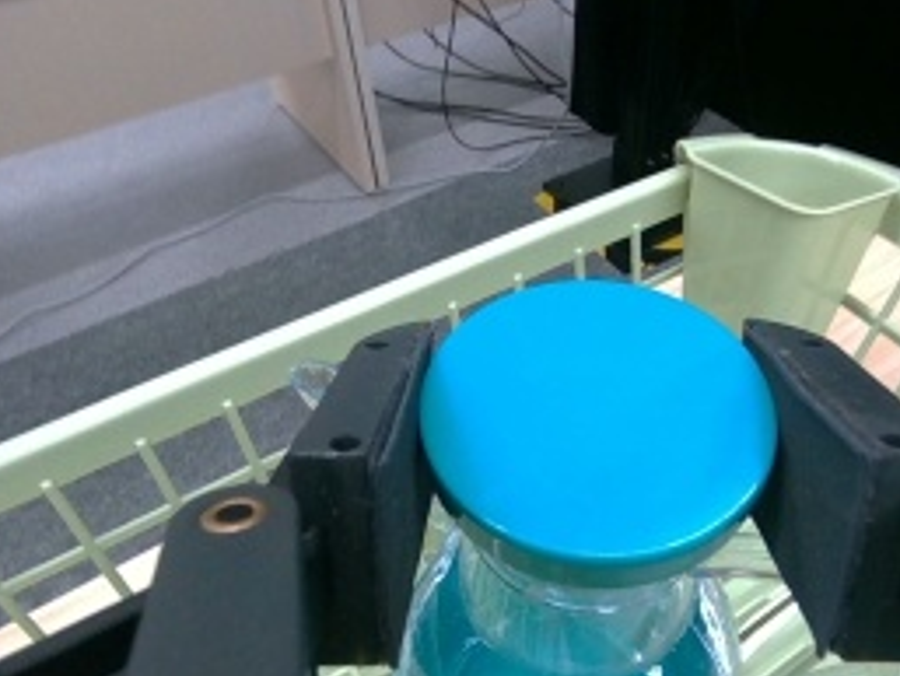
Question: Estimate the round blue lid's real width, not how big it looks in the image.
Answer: Around 3.8 cm, I'd say.

